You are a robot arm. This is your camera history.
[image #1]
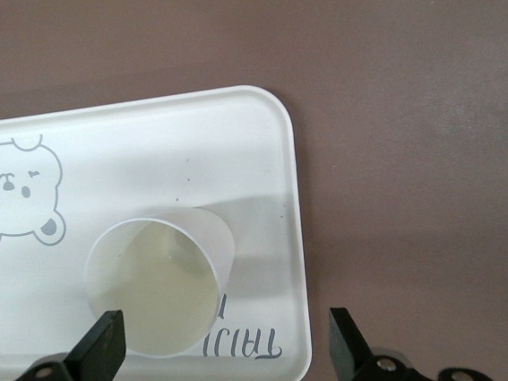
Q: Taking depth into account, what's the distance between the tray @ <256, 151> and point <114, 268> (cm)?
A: 11.8 cm
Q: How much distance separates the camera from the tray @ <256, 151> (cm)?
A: 24.2 cm
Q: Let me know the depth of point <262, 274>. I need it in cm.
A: 25.4 cm
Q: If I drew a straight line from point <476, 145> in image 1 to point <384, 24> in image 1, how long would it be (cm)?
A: 9.8 cm
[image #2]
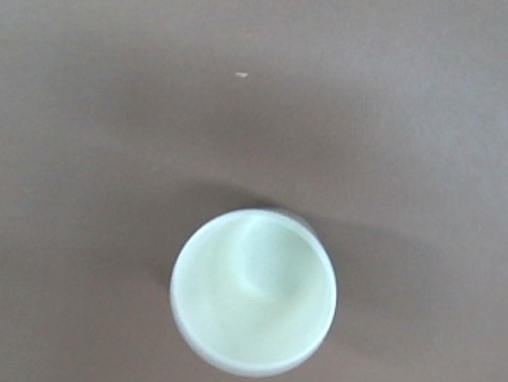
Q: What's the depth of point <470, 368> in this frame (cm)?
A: 34.4 cm
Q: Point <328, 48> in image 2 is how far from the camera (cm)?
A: 34.0 cm
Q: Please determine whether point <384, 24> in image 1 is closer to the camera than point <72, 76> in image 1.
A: yes
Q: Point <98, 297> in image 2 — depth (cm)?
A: 37.3 cm
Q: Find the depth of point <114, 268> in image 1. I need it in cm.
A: 20.6 cm
